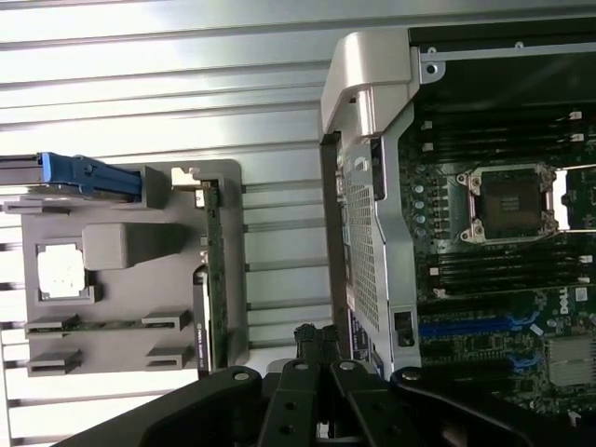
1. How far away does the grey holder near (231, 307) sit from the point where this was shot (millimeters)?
367 mm.
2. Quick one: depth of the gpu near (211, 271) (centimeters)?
29.5 cm.
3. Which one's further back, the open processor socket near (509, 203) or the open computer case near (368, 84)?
The open processor socket.
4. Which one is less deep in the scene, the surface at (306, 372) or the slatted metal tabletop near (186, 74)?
The surface at (306, 372).
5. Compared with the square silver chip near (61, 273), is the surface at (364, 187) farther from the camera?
No.
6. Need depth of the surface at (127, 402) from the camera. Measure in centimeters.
37.4 cm.
